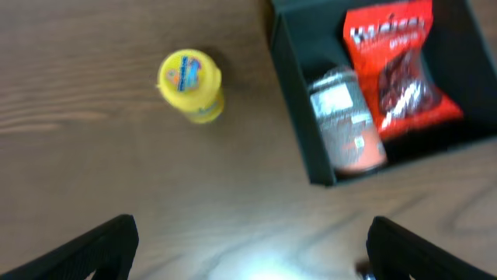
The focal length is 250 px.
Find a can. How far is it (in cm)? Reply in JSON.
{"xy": [346, 124], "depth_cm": 25.2}
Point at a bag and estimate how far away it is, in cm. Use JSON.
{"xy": [397, 66], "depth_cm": 27.9}
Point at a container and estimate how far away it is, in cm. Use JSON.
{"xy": [294, 109], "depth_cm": 29.7}
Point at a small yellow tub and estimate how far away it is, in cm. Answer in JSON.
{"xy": [190, 85], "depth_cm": 23.1}
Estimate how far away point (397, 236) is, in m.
0.075
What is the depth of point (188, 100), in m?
0.231
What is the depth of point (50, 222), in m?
0.297
